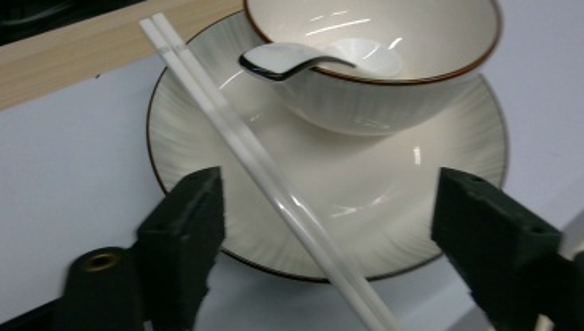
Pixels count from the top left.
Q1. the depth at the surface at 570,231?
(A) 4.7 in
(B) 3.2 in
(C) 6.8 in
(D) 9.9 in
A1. C

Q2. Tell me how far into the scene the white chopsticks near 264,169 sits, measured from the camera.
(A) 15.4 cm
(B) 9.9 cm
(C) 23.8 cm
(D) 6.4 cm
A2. A

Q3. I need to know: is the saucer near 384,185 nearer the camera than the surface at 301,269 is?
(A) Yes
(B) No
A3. B

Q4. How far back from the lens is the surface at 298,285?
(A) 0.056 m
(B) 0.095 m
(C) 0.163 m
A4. C

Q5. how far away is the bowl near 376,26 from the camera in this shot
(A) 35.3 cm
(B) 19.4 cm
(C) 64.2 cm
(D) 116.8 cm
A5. B

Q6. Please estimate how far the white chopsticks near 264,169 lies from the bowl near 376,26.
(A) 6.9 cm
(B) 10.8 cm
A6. B

